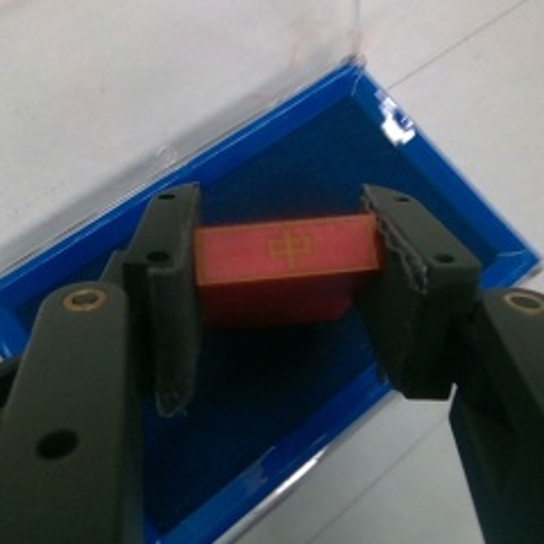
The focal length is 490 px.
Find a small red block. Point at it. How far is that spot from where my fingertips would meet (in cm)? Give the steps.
Where the fingertips would meet: pixel (266, 250), depth ≈ 10.8 cm
Small red block: pixel (279, 266), depth ≈ 7.9 cm
Forward = object depth − fingertip depth = 7.9 − 10.8 = -2.9 cm
Right of the fingertips ≈ 0.1 cm
Down from the fingertips ≈ 0.4 cm
Straight-line distance = √(forward² + right² + down²) = √((-2.9)² + 0.1² + 0.4²) = 2.9 cm
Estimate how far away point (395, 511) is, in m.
0.130
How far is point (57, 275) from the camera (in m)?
0.128
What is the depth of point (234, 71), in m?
0.169
